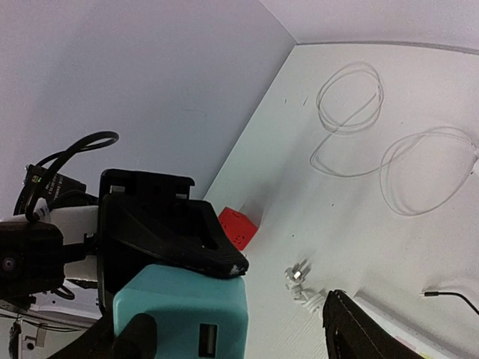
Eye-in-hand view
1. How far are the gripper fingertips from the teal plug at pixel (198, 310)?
3.4 cm.
